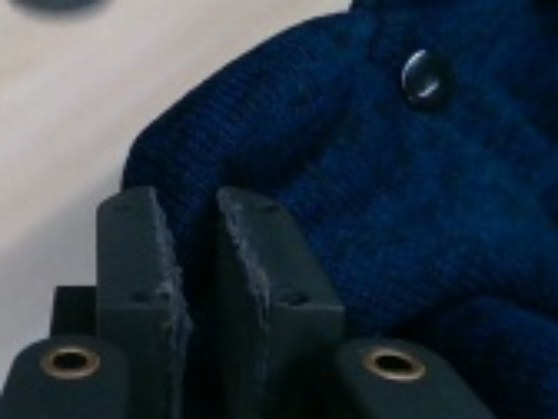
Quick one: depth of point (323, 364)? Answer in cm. 7.4 cm
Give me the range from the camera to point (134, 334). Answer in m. 0.075 m
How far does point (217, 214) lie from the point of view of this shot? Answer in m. 0.100 m
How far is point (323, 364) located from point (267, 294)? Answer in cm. 0.9 cm
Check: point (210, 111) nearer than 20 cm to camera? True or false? true
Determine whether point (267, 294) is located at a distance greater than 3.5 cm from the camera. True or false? true
